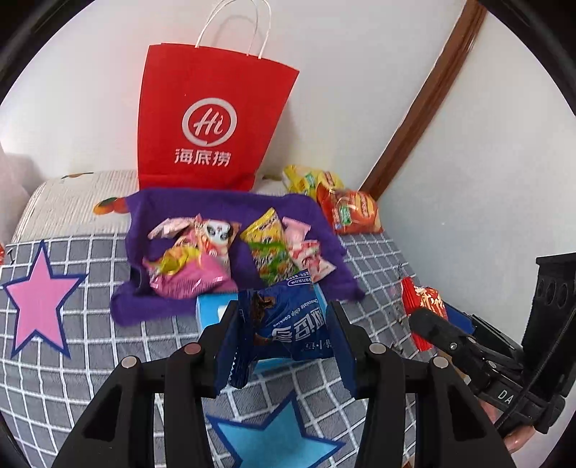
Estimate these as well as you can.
depth order the spot at pixel (313,107) vs the spot at pixel (392,250) - farther: spot at pixel (392,250)
the spot at pixel (313,107) ↔ the spot at pixel (257,163) distance (millimetres): 220
the spot at pixel (248,413) camera range (millimetres): 200
